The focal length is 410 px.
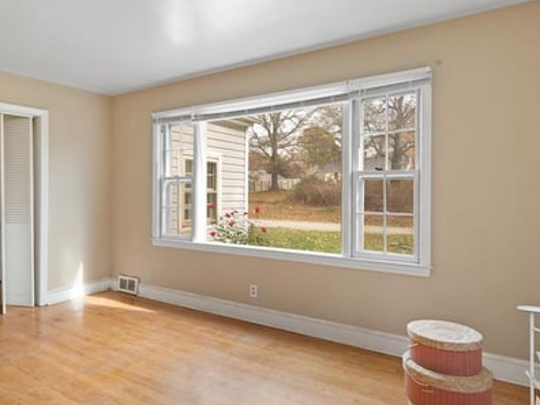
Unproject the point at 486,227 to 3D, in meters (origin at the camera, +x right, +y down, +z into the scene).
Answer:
(1.53, 0.17, 3.12)

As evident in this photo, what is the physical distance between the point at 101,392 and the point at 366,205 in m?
2.50

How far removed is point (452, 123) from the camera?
3223mm

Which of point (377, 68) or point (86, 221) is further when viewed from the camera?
point (86, 221)

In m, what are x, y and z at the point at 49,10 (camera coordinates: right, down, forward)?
(-1.60, -1.40, 2.76)

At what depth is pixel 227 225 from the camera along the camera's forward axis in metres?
4.77

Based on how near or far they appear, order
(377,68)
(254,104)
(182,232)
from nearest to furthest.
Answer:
(377,68)
(254,104)
(182,232)

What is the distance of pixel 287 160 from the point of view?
471 cm

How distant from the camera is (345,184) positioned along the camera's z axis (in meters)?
3.65

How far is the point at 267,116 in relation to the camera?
478cm

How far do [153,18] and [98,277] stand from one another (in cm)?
357

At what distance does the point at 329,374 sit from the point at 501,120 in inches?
86.3

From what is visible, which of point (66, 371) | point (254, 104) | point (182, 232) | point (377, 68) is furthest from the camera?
point (182, 232)

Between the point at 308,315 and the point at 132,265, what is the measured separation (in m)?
2.49

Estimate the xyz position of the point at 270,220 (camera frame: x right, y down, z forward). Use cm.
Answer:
(-1, 20, 473)

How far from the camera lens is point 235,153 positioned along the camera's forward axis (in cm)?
511

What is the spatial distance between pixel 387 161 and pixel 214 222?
215 cm

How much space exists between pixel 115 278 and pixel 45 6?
3606mm

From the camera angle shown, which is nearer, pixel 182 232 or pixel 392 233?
pixel 392 233

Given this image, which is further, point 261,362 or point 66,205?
point 66,205

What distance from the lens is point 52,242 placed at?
15.3 feet

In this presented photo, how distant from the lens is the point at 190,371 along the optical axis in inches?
120

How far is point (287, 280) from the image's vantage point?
157 inches
